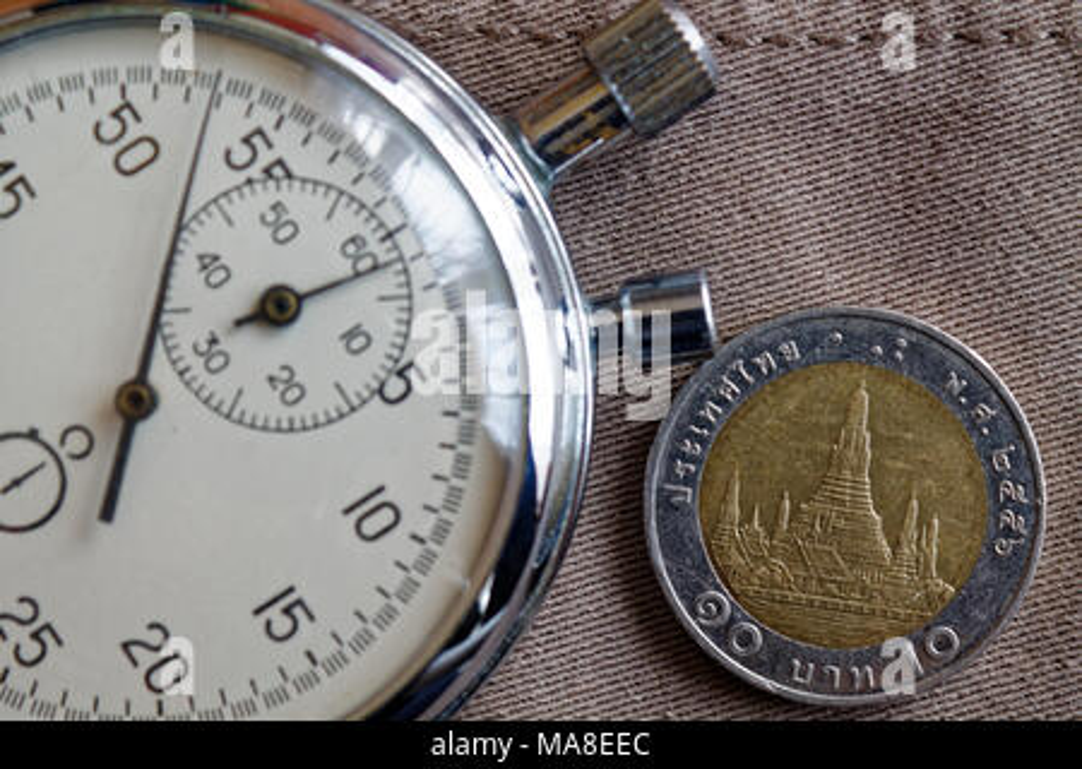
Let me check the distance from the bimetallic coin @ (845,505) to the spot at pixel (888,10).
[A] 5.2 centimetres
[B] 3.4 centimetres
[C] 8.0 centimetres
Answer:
B
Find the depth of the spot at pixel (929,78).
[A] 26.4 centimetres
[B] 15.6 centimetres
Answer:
B
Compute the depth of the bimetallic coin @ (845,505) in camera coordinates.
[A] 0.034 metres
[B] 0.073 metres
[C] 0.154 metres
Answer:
C
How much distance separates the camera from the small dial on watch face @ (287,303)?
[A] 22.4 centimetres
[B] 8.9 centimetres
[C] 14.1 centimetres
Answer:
C
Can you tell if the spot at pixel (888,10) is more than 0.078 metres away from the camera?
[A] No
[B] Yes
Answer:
B
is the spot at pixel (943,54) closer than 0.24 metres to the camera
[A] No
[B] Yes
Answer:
B
